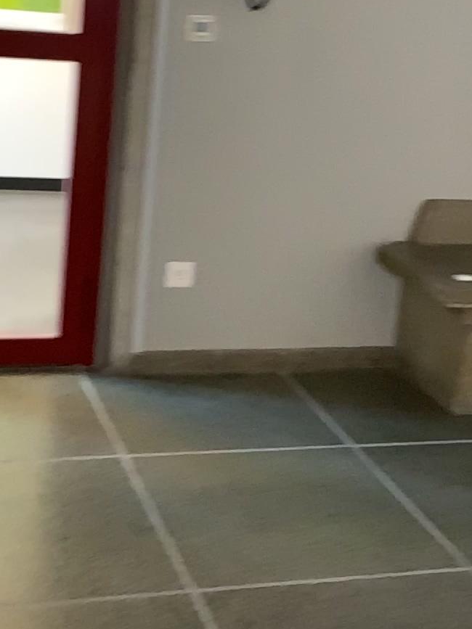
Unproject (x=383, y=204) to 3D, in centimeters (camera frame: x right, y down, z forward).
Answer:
(51, -38, 399)

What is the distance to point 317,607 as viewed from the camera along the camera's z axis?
103 inches

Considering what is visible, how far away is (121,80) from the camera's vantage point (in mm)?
3575

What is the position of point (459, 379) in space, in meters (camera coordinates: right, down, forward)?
(0.69, 0.20, 3.67)

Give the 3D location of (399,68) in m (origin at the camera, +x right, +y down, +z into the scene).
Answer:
(0.55, -0.82, 3.85)

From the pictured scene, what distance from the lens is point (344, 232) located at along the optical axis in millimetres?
3981

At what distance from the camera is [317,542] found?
2.90 metres

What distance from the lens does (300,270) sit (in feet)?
13.0

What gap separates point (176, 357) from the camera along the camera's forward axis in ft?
12.8

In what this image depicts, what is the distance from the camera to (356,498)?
3.15 meters

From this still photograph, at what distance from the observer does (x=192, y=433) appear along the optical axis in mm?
3477

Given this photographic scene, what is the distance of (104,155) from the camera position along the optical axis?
3629 millimetres
